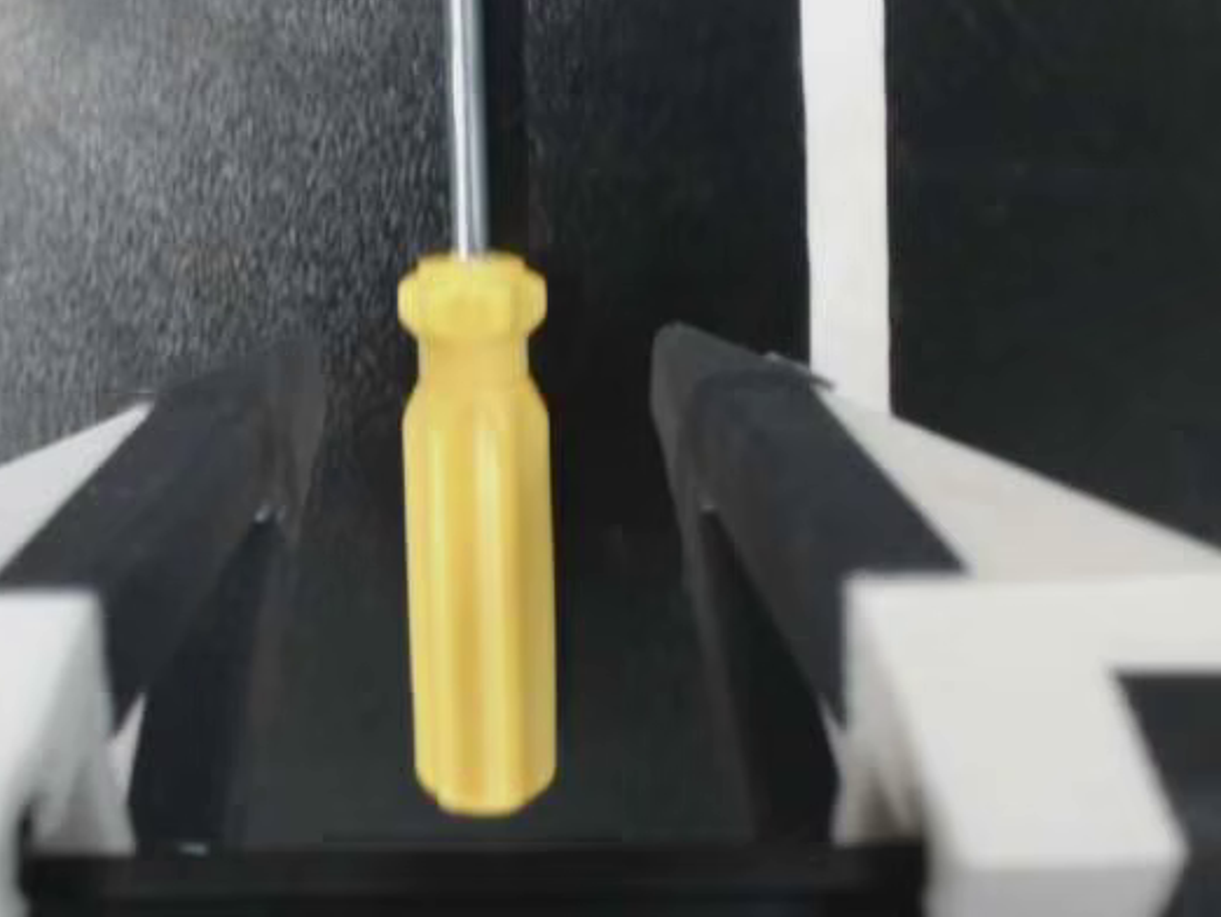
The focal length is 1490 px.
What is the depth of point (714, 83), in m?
0.173
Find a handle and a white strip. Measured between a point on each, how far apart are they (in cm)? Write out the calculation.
Handle: at (478, 541), depth ≈ 16.9 cm
White strip: at (840, 54), depth ≈ 17.2 cm
Difference in the image plane ≈ 7.0 cm
Depth difference = 17.2 − 16.9 = 0.3 cm
Total distance = √(difference in the image plane² + depth difference²) = √(7.0² + 0.3²) = 7.0 cm
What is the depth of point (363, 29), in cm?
17.6
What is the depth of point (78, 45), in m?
0.179
